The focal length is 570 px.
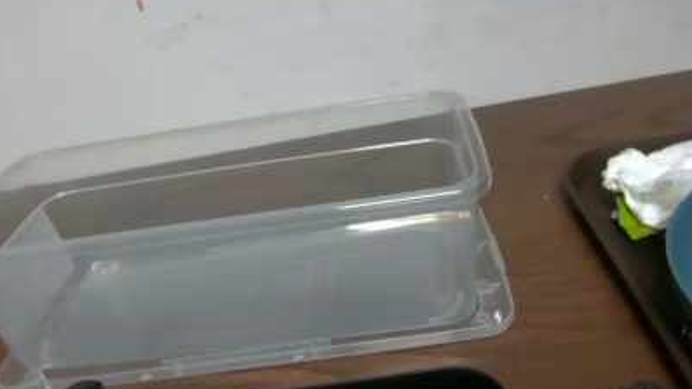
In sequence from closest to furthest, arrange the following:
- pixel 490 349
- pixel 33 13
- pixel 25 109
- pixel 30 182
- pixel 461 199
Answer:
pixel 461 199 → pixel 490 349 → pixel 30 182 → pixel 33 13 → pixel 25 109

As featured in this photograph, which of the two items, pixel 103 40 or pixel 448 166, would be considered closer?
pixel 448 166

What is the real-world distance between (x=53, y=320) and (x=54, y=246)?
0.07 m

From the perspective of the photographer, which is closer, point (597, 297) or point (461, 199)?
point (461, 199)

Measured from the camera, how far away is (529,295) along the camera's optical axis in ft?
1.13

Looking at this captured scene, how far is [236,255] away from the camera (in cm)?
29.8

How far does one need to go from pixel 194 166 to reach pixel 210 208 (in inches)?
1.34

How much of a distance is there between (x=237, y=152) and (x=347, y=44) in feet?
0.74

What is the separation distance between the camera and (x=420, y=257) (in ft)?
0.99

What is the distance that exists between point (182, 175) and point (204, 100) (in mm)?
208

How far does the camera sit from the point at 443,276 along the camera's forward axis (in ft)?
1.02

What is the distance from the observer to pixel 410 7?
557mm

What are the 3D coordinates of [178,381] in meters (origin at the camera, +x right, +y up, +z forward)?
(-0.099, -0.111, 0.336)

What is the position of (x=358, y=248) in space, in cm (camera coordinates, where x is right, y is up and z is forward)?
(0.6, -2.8, 29.6)

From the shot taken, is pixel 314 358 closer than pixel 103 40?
Yes

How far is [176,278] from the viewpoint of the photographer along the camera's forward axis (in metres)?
0.31

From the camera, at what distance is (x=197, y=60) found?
579 mm

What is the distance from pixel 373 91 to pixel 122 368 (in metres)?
0.37

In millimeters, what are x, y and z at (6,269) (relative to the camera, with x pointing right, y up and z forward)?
(-182, -40, 305)

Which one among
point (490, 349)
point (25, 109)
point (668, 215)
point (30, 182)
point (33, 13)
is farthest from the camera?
point (25, 109)

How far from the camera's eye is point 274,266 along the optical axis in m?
0.30

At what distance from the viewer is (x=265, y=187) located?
41.5 cm

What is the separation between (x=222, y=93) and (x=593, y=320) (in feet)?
1.40
